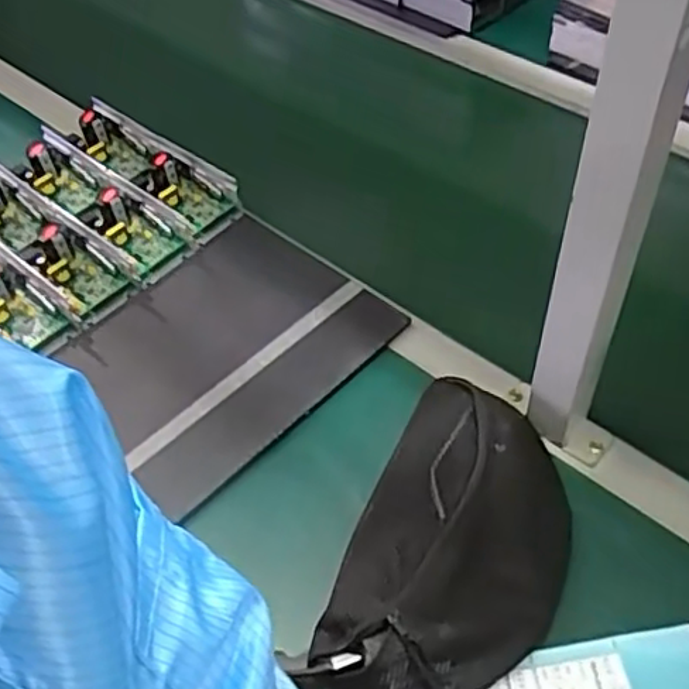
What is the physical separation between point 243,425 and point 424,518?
0.711ft

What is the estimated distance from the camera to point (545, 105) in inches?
43.54

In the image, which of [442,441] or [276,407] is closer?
[442,441]

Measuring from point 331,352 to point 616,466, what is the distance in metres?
0.277

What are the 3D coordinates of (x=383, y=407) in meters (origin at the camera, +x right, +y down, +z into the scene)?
(0.036, 0.058, 0.753)

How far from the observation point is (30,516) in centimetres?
23.6

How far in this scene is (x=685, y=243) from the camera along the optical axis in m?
1.027

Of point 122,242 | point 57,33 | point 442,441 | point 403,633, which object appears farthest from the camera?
point 57,33

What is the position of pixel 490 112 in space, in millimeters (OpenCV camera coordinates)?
(212, -337, 1186)

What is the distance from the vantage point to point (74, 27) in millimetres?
1643

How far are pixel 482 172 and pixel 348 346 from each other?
601 mm

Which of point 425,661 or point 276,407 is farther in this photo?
point 276,407

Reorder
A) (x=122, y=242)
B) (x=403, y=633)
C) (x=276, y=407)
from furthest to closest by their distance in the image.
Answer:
(x=122, y=242), (x=276, y=407), (x=403, y=633)

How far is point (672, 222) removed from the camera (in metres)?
1.023

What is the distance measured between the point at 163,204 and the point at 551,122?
56.0 cm

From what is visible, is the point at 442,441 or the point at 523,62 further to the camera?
the point at 523,62

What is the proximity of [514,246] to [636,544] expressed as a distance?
0.470 metres

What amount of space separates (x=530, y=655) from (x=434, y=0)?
91.8 centimetres

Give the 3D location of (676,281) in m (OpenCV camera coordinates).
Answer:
(0.428, -0.081, 1.055)

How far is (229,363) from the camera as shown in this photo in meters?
0.779

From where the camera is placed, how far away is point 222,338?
80.4 centimetres

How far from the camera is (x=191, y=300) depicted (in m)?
0.851

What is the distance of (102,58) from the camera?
5.425 feet
